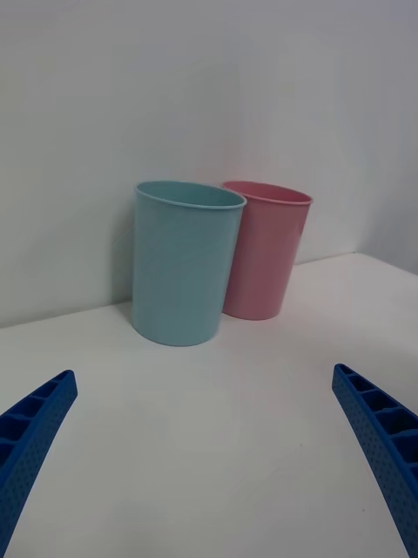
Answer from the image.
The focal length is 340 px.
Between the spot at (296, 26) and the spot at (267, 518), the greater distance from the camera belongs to the spot at (296, 26).
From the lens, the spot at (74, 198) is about 49.4 cm away.
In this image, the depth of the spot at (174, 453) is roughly 35.4 cm.
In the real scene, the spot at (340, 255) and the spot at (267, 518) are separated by 85.5 cm, point to point.
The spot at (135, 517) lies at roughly 29.0 cm from the camera.
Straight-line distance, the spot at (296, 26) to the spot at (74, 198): 48.3 cm.
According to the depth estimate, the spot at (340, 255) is 102.8 cm from the camera.
